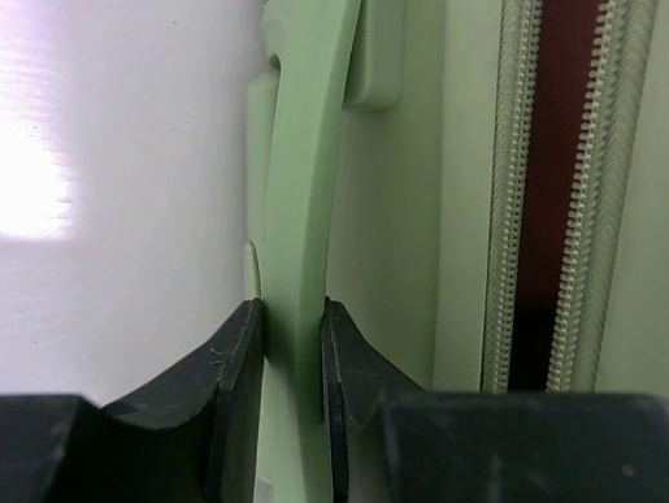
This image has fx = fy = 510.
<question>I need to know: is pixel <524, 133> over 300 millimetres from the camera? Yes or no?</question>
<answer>no</answer>
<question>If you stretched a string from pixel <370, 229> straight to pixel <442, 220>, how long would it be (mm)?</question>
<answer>22 millimetres</answer>
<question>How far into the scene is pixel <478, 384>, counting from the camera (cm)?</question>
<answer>13.7 centimetres</answer>
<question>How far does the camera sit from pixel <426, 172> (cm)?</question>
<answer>13.7 centimetres</answer>
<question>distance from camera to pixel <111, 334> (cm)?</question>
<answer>17.7 centimetres</answer>
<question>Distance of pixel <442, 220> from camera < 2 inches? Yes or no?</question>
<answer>no</answer>
